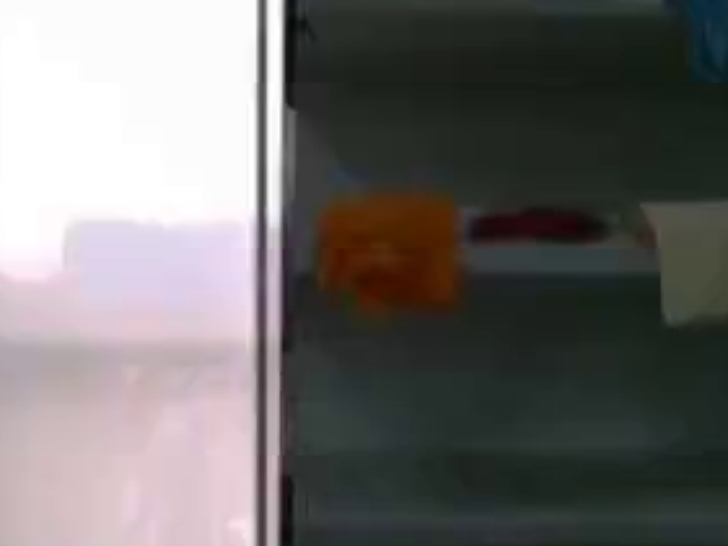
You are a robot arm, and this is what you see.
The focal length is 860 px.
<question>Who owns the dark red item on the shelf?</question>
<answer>I can't tell from the photo who owns it.</answer>
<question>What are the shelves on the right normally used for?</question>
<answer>Storing things</answer>
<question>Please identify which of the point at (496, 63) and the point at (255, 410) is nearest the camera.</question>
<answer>the point at (496, 63)</answer>
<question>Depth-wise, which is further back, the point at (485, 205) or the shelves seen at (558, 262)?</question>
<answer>the point at (485, 205)</answer>
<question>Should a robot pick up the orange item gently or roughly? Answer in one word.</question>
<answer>Gently</answer>
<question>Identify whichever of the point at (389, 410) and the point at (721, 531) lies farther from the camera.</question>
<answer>the point at (389, 410)</answer>
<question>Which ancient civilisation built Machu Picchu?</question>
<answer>Machu Picchu was built by the Inca.</answer>
